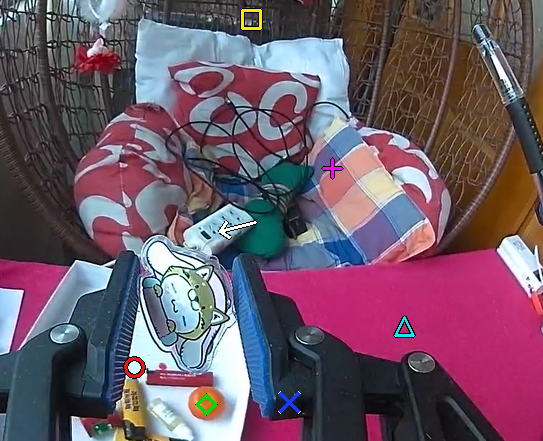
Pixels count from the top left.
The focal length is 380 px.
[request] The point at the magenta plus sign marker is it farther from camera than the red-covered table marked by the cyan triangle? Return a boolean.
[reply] True
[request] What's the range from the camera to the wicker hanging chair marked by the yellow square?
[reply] 94.5cm
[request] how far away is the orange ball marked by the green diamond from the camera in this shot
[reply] 37.6cm
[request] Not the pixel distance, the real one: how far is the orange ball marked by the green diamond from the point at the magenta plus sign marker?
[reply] 57.7cm
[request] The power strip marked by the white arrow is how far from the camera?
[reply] 59.5cm
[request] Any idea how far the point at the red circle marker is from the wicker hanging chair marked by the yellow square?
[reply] 91.5cm
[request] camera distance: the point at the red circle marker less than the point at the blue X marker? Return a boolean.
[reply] False
